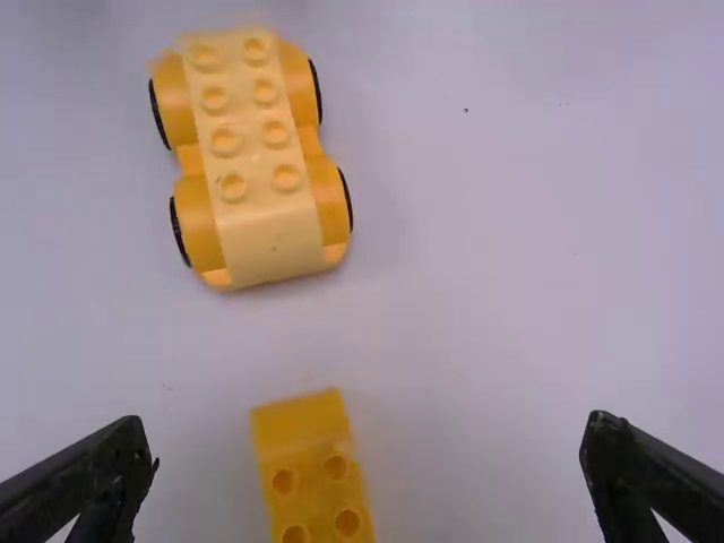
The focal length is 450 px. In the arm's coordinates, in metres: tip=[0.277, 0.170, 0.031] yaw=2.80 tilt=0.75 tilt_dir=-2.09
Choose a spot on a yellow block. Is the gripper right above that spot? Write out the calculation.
Yellow block: pixel (311, 468)
Where the gripper would land: (342, 428)
Gap right in the picture ≈ -0.010 m
Gap up in the picture ≈ -0.011 m
Picture right, in the arm's axes = (cos(yaw), sin(yaw)) = (cos(2.80), sin(2.80)) = (-0.942, 0.335)
Picture up, in the arm's axes = (-sin(yaw), cos(yaw)) = (-0.335, -0.942)
Move = gap right × picture right + gap up × picture up = -0.010 × (-0.942, 0.335) + (-0.011) × (-0.335, -0.942) = (0.013, 0.007) m
Goal = tip + move = (0.277, 0.170) + (0.013, 0.007) = (0.290, 0.177) m
Length of the move = √(0.013² + 0.007²) = 0.015 m
Lined up (within 0.02 m)? 0.015 < 0.02, so yes
